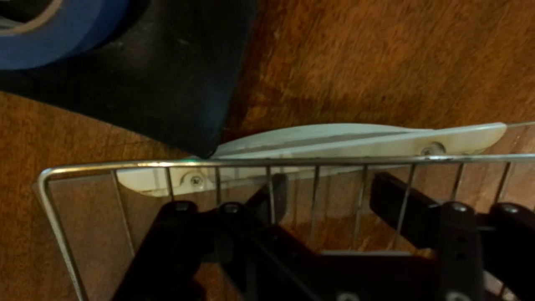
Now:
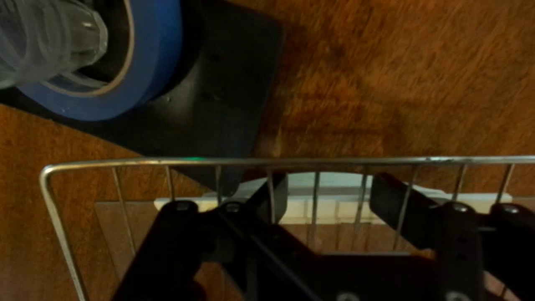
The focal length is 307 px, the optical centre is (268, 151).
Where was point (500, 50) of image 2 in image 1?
out of view
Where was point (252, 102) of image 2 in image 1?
[229, 44]
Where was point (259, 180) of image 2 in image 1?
[237, 144]
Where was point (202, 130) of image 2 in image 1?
[167, 83]
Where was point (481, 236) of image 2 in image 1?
on the gripper
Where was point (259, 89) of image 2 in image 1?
[237, 27]
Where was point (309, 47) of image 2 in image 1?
out of view
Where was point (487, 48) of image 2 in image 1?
out of view
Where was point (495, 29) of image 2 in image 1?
out of view
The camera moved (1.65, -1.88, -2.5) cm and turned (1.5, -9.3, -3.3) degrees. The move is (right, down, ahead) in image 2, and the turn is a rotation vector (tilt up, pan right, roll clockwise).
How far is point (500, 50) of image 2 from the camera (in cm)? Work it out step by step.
In image 1: out of view, so can't triangulate
Depth ≈ 16.5 cm
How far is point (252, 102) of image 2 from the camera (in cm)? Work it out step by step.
In image 1: (229, 44)
Lens distortion: small
Corrected for the turn = (229, 44) rotated by (-1.5, 9.3, 3.3) degrees = (285, 53)
Shift in y = 53 - 102 = -49 px
Pixels from centre = 53 - 151 = -98 px
Depth = (focal length * move down - pixels from centre * move ahead) / shift = (307 * (-1.88) - (-98) * (-2.5)) / (-49) = (-577.16 - 245) / (-49) = -822.16 / (-49) = 16.8 cm
